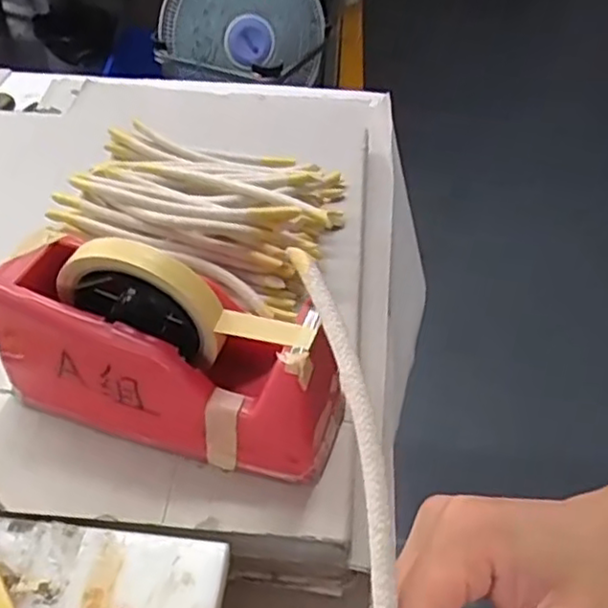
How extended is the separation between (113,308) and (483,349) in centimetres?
193.7

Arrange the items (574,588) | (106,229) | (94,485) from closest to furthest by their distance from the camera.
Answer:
(574,588) < (94,485) < (106,229)

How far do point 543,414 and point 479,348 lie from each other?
305 millimetres

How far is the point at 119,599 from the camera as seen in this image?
343 millimetres

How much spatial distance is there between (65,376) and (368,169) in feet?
1.236

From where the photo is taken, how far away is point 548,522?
0.261 meters

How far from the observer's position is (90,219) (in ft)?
1.654

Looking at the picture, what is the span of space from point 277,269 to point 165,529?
195mm

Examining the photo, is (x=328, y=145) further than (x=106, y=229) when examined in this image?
Yes

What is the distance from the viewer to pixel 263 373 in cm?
41.4

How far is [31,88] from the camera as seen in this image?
0.829 meters

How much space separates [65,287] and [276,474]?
0.160 meters

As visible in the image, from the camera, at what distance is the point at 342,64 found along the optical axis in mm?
2170

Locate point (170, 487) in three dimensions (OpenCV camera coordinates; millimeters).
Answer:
(-77, 106, 388)

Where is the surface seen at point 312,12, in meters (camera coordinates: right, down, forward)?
(0.021, -0.713, 1.654)

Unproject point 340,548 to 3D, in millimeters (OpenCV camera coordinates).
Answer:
(20, 135, 372)

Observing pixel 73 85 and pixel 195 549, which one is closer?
pixel 195 549

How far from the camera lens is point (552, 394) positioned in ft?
7.172

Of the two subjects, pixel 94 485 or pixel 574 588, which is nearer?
pixel 574 588

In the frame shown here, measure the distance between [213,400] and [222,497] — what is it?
0.202ft

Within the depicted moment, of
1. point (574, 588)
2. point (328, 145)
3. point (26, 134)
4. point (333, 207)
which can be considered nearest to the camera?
point (574, 588)

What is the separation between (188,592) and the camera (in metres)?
0.345

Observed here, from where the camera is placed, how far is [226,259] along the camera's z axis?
48.8 cm
